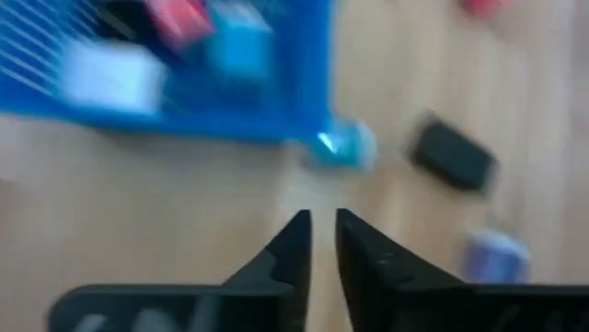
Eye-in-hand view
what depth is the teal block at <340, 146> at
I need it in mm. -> About 186 millimetres
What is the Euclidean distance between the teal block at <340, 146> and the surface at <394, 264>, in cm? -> About 12.5 centimetres
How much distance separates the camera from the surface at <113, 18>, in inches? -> About 7.0 inches
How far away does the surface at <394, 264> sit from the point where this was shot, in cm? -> About 6.6 centimetres
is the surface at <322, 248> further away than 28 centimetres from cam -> No
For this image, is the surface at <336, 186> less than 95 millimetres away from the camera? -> No
